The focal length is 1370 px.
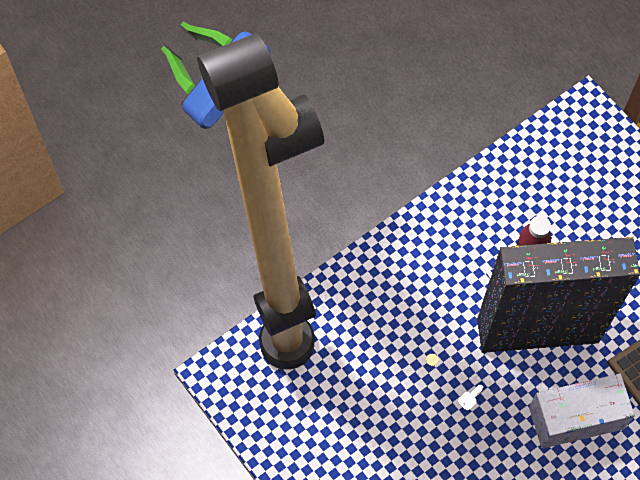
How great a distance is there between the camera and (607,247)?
1.836 m

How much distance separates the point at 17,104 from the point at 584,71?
126.7cm

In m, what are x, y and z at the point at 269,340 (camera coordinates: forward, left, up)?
(2.059, 0.076, -0.152)

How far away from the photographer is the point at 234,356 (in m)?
2.086

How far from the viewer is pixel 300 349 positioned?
205.3 cm

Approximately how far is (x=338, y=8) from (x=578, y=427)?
143.7cm

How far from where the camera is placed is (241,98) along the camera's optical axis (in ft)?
4.838

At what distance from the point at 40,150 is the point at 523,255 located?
123.8 cm

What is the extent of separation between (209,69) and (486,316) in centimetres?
72.5

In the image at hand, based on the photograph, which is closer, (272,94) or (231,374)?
(272,94)

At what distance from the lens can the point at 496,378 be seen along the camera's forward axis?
81.60 inches

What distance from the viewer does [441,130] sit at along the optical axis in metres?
2.994

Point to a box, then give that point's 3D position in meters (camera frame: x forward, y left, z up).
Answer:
[581, 411], at (1.972, -0.378, -0.248)

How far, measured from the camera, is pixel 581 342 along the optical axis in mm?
2081

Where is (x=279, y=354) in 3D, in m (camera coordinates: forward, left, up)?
(2.050, 0.061, -0.172)

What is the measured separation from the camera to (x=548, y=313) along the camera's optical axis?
193.9cm

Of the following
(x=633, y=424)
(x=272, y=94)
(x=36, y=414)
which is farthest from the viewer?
(x=36, y=414)
